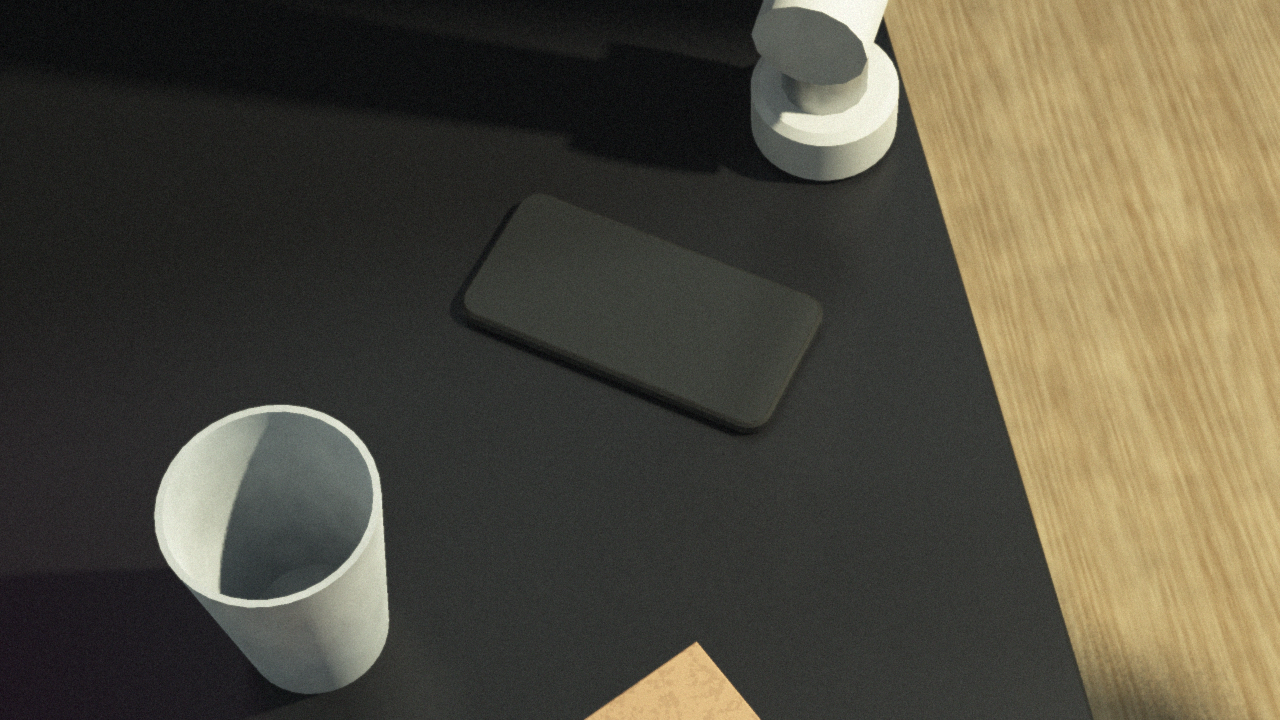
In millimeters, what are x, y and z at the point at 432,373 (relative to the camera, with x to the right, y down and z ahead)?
(-93, 6, 1065)

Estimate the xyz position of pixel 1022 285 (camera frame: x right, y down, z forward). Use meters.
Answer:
(0.310, -0.060, 1.930)

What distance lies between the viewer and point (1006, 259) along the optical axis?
1943 mm

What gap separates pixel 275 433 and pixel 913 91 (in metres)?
1.19

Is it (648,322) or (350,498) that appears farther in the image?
(648,322)

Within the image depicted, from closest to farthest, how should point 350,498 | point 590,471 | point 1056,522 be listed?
point 350,498 < point 590,471 < point 1056,522

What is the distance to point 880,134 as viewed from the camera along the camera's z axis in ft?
3.58

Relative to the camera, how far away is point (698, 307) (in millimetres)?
1066

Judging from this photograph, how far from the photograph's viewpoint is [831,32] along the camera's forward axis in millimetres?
1017

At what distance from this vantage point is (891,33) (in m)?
2.07

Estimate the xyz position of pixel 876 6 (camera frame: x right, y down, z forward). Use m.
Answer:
(0.102, -0.152, 1.028)

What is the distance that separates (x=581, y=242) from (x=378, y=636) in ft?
0.70

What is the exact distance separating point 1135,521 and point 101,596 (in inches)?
39.52

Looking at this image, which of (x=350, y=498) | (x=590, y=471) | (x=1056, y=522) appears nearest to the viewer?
(x=350, y=498)

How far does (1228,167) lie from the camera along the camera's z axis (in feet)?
6.49

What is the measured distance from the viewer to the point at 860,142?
3.557ft

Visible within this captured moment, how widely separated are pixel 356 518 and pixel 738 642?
0.545 feet

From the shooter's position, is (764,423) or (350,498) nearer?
(350,498)

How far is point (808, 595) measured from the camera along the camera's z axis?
1.00m

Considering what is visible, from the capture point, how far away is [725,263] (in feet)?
3.54

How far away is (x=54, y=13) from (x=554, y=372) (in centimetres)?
33.2

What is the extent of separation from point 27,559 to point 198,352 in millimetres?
121
